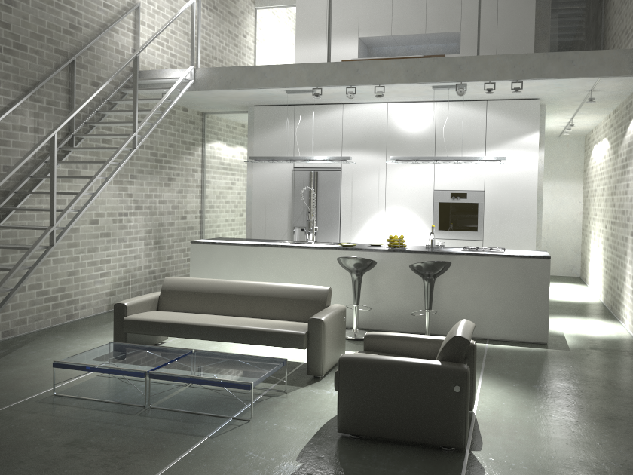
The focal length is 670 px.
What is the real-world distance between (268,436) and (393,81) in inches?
203

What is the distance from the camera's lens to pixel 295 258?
8.27 meters

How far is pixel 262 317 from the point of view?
21.5 ft

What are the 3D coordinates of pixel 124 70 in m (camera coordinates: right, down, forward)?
(-2.61, -2.27, 8.97)

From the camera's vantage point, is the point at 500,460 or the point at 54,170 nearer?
the point at 500,460

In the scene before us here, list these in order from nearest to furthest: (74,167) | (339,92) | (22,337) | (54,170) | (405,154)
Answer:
(54,170) → (22,337) → (74,167) → (339,92) → (405,154)

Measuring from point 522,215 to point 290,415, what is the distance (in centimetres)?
564

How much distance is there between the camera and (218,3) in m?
11.7

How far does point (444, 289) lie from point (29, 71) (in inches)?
207

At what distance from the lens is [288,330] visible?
5.83 m

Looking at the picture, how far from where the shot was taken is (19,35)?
7.02 meters

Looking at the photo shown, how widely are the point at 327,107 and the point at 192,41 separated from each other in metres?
2.25

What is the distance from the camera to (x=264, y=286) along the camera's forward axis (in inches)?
262

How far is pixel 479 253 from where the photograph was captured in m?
7.66

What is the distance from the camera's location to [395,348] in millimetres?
5100

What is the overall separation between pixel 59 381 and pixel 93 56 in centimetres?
449

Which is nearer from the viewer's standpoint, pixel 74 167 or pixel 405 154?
pixel 74 167

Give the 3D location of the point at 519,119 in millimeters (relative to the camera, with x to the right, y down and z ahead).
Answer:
(2801, -1630, 9261)

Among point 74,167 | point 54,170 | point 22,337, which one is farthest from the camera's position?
point 74,167

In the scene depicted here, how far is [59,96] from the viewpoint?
7.69 meters

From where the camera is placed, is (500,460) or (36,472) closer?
(36,472)

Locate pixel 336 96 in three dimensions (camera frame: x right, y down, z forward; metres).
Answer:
(0.28, -1.98, 9.37)

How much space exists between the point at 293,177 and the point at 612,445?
6579mm
